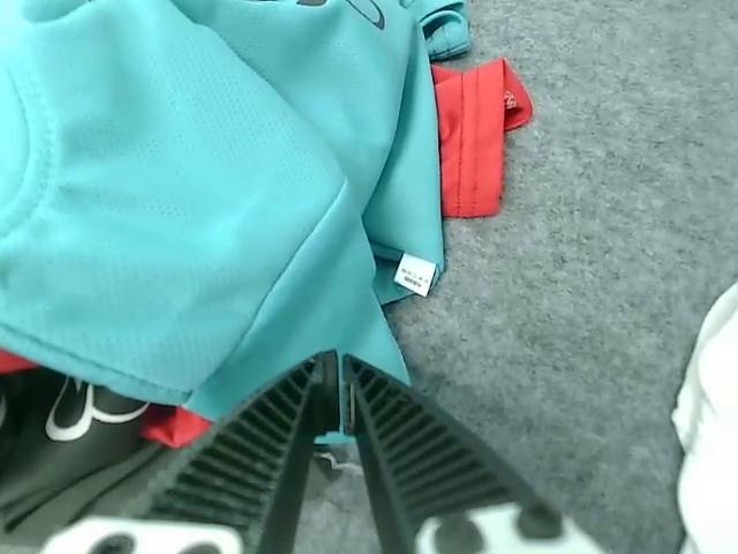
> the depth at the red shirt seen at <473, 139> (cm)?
I'd say 21.0 cm.
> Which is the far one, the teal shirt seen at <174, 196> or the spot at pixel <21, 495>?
The spot at pixel <21, 495>, by depth.
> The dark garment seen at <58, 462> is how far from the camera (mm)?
139 mm.
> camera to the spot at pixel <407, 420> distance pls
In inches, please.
Estimated at 4.0 in.
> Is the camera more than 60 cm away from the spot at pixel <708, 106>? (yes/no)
no
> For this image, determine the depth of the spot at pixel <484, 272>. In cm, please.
The depth is 21.2 cm.
